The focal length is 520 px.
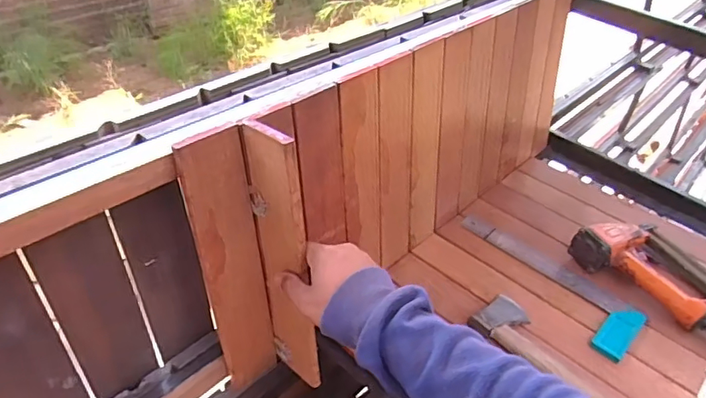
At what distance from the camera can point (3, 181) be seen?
1.342 ft

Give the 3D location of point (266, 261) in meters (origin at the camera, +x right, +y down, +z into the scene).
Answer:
(-0.096, 0.069, 0.579)

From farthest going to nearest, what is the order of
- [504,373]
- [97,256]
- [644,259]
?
[644,259] → [97,256] → [504,373]

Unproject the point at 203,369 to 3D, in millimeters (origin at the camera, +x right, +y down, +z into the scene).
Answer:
(-173, 197, 604)

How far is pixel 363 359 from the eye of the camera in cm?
46.3

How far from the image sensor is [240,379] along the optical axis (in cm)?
63.1

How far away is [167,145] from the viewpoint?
1.517ft

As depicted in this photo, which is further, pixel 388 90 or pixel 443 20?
pixel 443 20

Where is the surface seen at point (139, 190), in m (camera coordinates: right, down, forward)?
(-0.186, -0.007, 0.453)

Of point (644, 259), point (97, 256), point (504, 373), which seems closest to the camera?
point (504, 373)

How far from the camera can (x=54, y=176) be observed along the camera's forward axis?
0.42 metres

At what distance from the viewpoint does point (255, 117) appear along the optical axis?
0.51 m

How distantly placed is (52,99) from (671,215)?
2.64m

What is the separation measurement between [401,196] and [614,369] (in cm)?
35.6

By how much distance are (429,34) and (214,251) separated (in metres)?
0.41

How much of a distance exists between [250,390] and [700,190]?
2458 millimetres

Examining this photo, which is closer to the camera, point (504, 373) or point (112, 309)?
point (504, 373)

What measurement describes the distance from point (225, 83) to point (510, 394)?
1.348 feet

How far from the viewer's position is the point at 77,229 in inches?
19.15

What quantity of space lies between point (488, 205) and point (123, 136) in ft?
2.09

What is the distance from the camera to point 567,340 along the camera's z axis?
70.4 cm

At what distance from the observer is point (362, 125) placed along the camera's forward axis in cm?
63.0

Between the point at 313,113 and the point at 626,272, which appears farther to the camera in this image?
the point at 626,272
